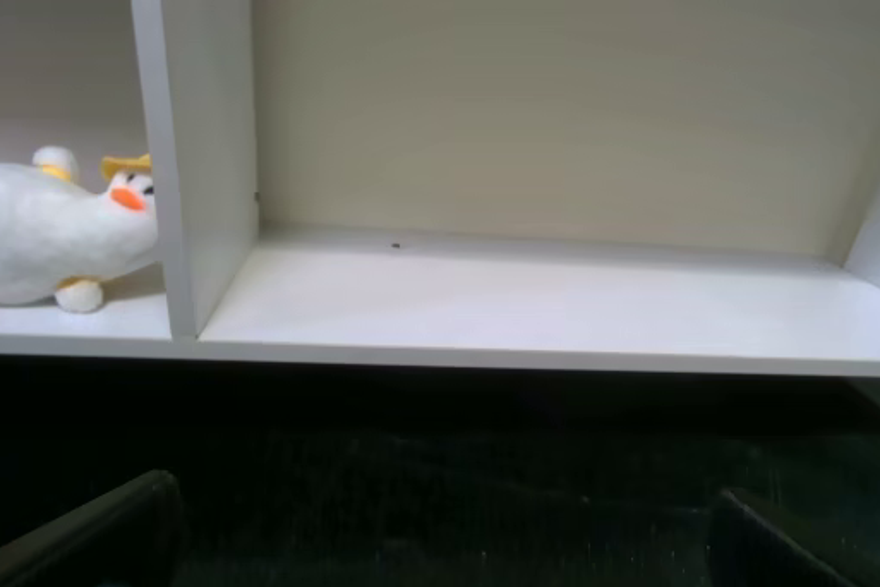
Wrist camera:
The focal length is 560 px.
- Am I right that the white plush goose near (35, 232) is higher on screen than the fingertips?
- Yes.
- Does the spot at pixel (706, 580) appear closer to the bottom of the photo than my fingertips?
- Yes.
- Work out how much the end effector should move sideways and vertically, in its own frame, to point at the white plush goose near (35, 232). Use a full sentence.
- The alignment correction needed for the white plush goose near (35, 232) in gripper coordinates is 21.8 centimeters to the left and 2.5 centimeters down.
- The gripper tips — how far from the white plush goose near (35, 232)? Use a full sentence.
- The separation between the fingertips and the white plush goose near (35, 232) measures 29.3 centimeters.
